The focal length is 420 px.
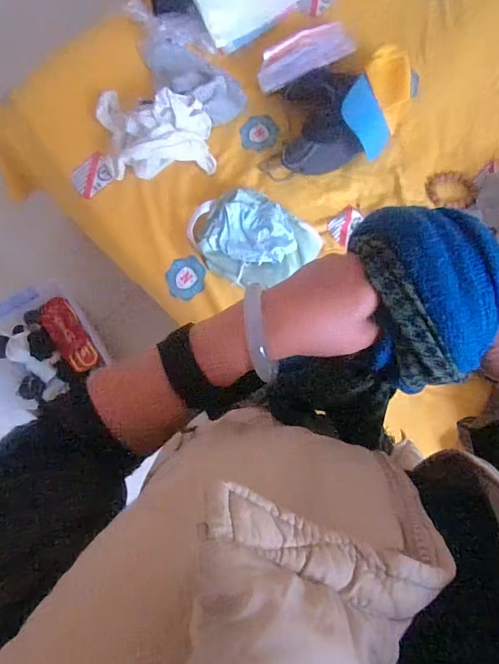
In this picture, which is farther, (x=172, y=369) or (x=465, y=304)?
(x=172, y=369)

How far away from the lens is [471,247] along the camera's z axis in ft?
0.880

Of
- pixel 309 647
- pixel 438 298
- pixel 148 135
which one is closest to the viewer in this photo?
pixel 309 647

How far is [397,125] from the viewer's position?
0.905 meters

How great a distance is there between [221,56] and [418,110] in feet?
1.438

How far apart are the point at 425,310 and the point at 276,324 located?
0.094 meters

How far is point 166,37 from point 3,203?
803 millimetres

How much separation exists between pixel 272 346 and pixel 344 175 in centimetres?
75.5

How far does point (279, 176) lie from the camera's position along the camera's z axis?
88.8cm

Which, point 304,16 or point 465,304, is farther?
point 304,16

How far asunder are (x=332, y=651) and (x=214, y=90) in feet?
3.312

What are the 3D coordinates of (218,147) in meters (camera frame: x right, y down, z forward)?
(-0.065, -0.392, 0.897)

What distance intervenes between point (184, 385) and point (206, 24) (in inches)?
35.23

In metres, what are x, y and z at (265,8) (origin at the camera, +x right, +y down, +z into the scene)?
(0.034, -0.679, 0.889)

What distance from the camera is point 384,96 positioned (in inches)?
34.76

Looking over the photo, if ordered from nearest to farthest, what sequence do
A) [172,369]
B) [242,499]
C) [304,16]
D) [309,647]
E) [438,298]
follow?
[309,647] → [242,499] → [438,298] → [172,369] → [304,16]

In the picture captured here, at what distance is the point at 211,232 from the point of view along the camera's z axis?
0.815 m

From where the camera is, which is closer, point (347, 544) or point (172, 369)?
point (347, 544)

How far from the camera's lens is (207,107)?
907 mm

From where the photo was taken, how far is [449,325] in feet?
0.865

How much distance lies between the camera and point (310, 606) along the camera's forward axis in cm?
11.5

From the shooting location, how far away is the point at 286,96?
932mm

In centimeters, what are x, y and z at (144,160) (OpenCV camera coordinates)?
(-20.6, -33.8, 83.7)
